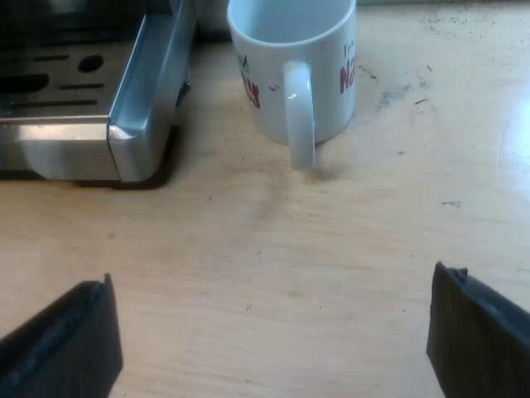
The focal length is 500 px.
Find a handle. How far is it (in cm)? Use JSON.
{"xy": [296, 72], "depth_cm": 30.1}
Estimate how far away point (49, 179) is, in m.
0.393
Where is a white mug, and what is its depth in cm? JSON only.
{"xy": [295, 46], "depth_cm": 29.7}
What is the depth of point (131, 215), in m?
0.363
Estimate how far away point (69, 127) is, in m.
0.341
